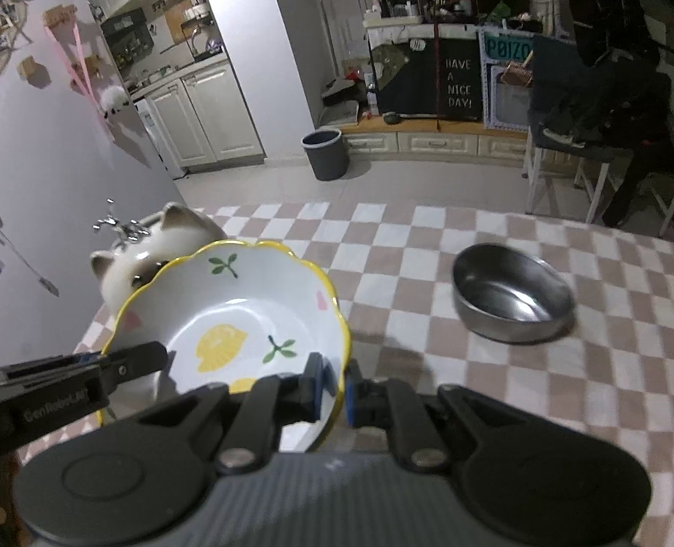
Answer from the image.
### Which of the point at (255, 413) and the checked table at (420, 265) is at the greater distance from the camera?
checked table at (420, 265)

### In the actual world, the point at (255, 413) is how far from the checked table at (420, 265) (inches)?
11.3

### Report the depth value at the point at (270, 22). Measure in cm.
139.6

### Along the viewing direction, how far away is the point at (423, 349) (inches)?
10.7

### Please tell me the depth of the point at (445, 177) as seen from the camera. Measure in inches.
67.4

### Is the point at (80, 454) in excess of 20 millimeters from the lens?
yes

